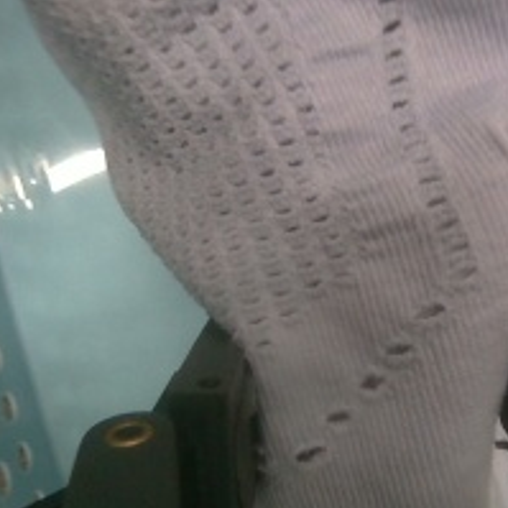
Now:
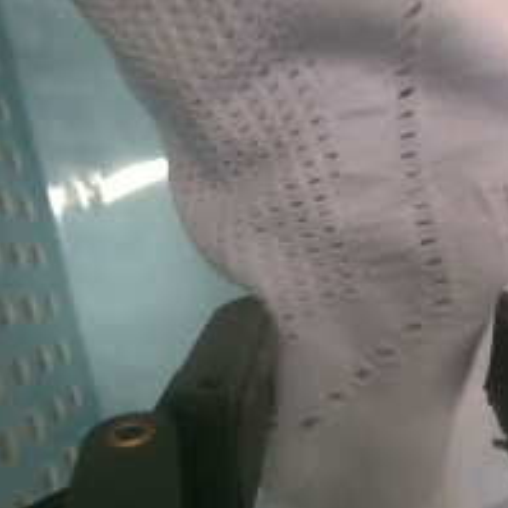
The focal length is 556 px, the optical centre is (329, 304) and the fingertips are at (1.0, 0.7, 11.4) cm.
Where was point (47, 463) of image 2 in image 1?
out of view
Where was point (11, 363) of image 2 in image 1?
out of view
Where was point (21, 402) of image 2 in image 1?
out of view
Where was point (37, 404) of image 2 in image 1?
out of view
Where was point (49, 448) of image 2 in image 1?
out of view
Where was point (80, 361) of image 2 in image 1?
[18, 366]
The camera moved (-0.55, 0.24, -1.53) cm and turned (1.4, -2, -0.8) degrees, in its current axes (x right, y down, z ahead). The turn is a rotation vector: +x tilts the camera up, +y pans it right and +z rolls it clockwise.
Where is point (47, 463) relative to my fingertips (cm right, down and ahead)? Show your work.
In image 1: out of view, so can't triangulate
Depth by eye ≈ 14.5 cm
Right of the camera = (x − centre x) × depth ÷ focal length = (47 − 329) × 14.5 ÷ 556 = -7.4 cm
Down from the camera = (y − centre y) × depth ÷ focal length = (463 − 304) × 14.5 ÷ 556 = 4.1 cm
From the fingertips = (right, down, depth) − fingertips = (-7.4, 4.1, 14.5) − (1.0, 0.7, 11.4) = (-8.4, 3.4, 3.1) cm
Between the fingers? no
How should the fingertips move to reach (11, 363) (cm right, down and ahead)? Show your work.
In image 1: out of view, so can't triangulate
Depth by eye ≈ 13.8 cm
Right of the camera = (x − centre x) × depth ÷ focal length = (11 − 329) × 13.8 ÷ 556 = -7.9 cm
Down from the camera = (y − centre y) × depth ÷ focal length = (363 − 304) × 13.8 ÷ 556 = 1.5 cm
From the fingertips = (right, down, depth) − fingertips = (-7.9, 1.5, 13.8) − (1.0, 0.7, 11.4) = (-8.9, 0.8, 2.4) cm
Between the fingers? no
